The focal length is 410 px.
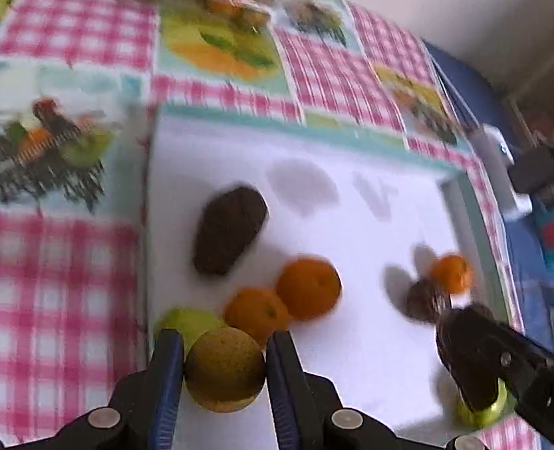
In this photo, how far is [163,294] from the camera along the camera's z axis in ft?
0.704

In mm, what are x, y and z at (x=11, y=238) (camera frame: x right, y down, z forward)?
(-144, 7, 189)

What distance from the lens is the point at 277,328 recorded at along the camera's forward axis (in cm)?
20.9

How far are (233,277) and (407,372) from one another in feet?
0.475

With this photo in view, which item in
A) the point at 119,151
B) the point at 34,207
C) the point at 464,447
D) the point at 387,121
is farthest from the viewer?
the point at 387,121

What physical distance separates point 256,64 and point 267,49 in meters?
0.033

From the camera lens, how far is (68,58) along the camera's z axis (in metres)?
0.250

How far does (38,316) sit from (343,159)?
247 mm

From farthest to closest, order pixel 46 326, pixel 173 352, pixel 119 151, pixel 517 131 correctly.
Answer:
pixel 517 131 → pixel 119 151 → pixel 46 326 → pixel 173 352

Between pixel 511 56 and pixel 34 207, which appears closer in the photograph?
pixel 34 207

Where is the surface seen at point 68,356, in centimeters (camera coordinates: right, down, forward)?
(-10.4, 6.7, 17.9)

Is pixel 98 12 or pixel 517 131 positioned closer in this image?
pixel 98 12

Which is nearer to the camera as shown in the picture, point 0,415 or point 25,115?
point 0,415

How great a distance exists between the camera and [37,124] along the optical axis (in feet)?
0.736

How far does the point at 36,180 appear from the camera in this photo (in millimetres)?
210

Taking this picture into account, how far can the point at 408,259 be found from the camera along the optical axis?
0.315 meters

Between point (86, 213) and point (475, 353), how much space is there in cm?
22.1

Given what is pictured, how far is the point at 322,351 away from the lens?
0.246 metres

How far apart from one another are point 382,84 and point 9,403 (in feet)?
1.446

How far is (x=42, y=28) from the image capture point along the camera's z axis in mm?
252

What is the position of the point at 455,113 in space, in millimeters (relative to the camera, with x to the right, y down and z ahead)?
(238, -144, 490)

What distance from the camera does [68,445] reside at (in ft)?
0.195

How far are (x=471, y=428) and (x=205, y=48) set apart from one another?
1.218 feet
